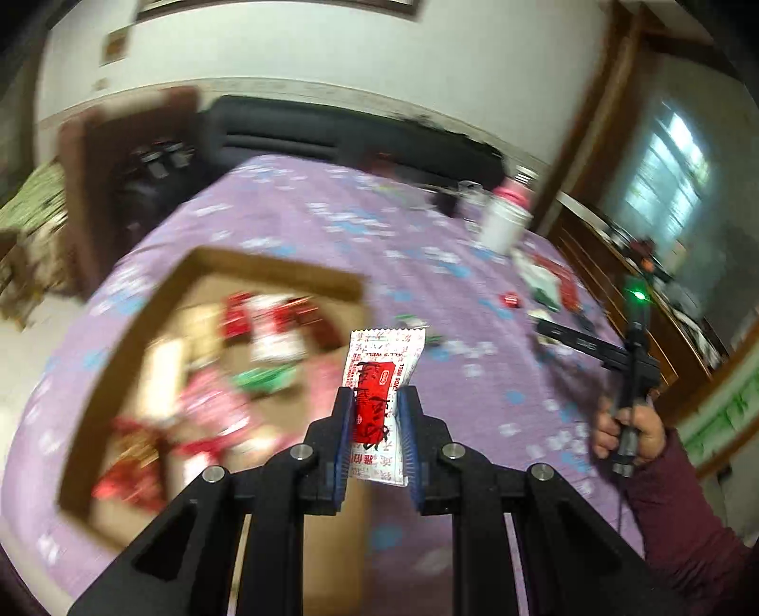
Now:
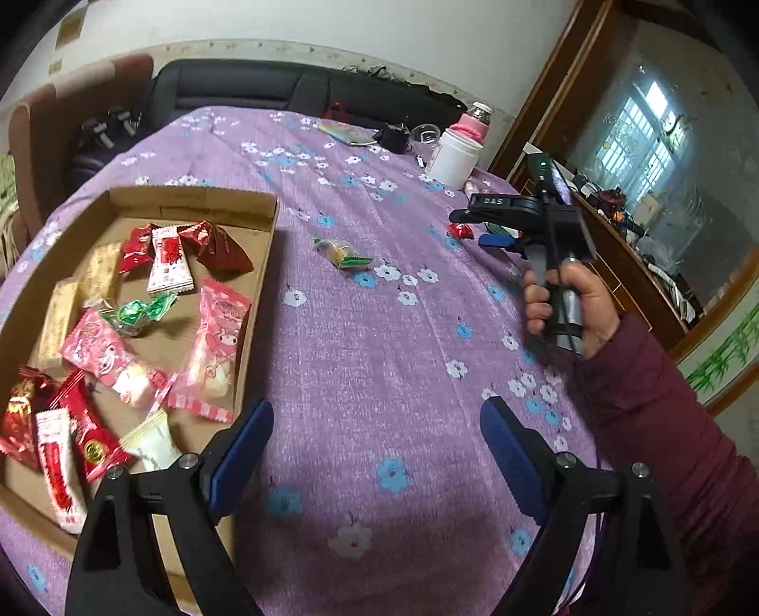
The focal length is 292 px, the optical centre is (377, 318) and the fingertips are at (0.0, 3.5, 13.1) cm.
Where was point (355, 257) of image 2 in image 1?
[432, 335]
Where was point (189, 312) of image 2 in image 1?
[298, 379]
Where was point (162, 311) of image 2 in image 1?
[283, 381]
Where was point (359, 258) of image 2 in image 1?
[435, 336]
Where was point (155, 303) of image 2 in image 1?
[275, 373]
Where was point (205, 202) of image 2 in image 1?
[294, 274]
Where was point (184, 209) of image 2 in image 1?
[272, 277]
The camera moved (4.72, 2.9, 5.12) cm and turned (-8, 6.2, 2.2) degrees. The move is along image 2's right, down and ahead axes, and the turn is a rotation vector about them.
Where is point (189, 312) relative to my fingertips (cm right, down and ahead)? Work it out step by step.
Match in image 1: (298, 379)
Lens distortion: too large to triangulate
Depth by eye: about 18.3 cm
Right of the camera: about -13.9 cm
Down from the camera: about -0.4 cm
Offset = (right, down, depth) - fingertips = (-13.9, -0.4, 18.3) - (0.0, 3.5, 13.1) = (-13.9, -3.9, 5.2) cm
Would the fingertips close on that exact spot? no
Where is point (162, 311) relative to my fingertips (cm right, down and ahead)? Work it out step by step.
Match in image 1: (283, 381)
Lens distortion: too large to triangulate
Depth by eye: about 15.4 cm
Right of the camera: about -14.1 cm
Down from the camera: about -0.5 cm
Offset = (right, down, depth) - fingertips = (-14.1, -0.5, 15.4) - (0.0, 3.5, 13.1) = (-14.1, -4.0, 2.3) cm
Would the fingertips close on that exact spot? no
